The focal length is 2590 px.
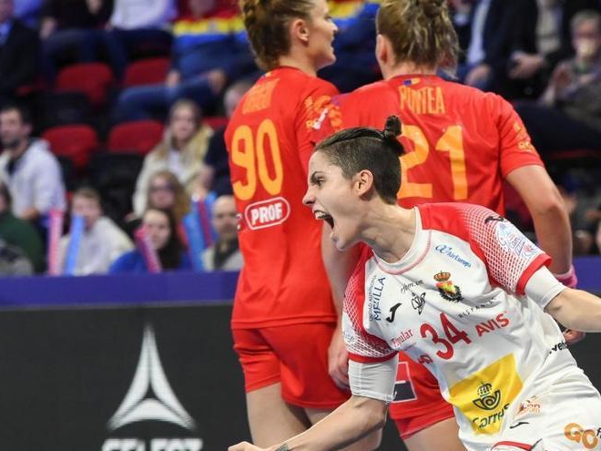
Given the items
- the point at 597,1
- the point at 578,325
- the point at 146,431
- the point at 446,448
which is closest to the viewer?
the point at 578,325

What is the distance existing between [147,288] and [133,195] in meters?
6.76

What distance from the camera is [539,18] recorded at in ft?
59.0

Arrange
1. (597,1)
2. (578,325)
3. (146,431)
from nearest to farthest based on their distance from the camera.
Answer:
(578,325) → (146,431) → (597,1)

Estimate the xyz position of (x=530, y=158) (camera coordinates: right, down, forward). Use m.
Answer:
(0.66, -0.19, 7.41)

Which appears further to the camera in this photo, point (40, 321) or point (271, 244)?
point (40, 321)

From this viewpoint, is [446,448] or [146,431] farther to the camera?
[146,431]

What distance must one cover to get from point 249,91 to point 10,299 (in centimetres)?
429

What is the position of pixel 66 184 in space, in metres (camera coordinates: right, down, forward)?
(-1.82, -0.32, 20.16)

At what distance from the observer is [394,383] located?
6787mm

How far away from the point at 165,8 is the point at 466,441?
16663mm

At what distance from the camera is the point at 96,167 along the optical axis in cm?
2000

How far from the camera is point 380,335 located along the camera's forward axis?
6.49 meters

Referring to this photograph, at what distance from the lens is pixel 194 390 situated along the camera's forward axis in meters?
11.4

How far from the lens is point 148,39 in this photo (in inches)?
900

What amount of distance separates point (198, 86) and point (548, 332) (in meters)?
13.8

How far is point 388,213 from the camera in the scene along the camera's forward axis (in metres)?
6.35

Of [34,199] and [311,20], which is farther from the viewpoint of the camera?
[34,199]

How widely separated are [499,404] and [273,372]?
6.30 ft

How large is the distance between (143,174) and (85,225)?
7.25 feet

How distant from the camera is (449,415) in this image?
7335 mm

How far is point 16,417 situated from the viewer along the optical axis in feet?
39.5

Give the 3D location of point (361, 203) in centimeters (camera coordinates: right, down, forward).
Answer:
(15, -5, 630)
